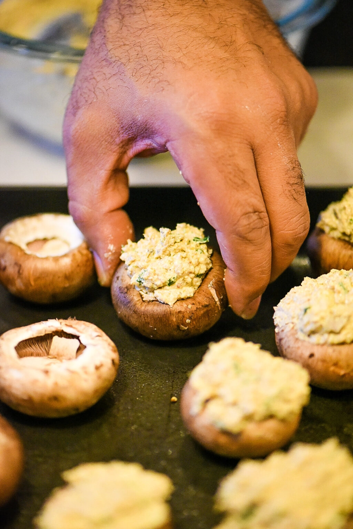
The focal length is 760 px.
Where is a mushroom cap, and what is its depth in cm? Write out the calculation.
Location: (241, 441)
Edges: (183, 419), (286, 442)
Size in pixels = √((286 - 183)² + (442 - 419)²) = 106 px
Actual size ≈ 4.2 cm
Depth = focal length · actual size / size in pixels = 760 · 4.2 / 106 = 30.1 cm
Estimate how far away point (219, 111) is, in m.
0.339
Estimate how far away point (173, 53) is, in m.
0.358
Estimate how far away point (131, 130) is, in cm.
36.9
